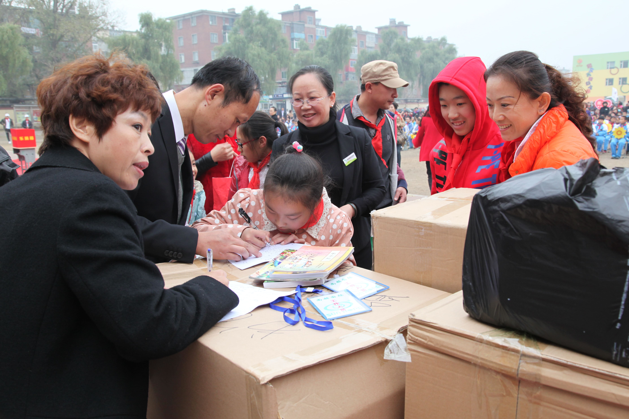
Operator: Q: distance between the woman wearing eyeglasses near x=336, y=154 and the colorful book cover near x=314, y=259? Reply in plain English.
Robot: About 0.83 metres.
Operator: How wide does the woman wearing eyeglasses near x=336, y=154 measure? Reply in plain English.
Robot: That'd be about 0.40 metres.
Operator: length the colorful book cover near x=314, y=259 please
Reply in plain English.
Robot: It's about 0.21 metres long.
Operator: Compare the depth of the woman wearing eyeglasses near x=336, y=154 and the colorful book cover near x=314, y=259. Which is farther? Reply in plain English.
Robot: The woman wearing eyeglasses lies farther out.
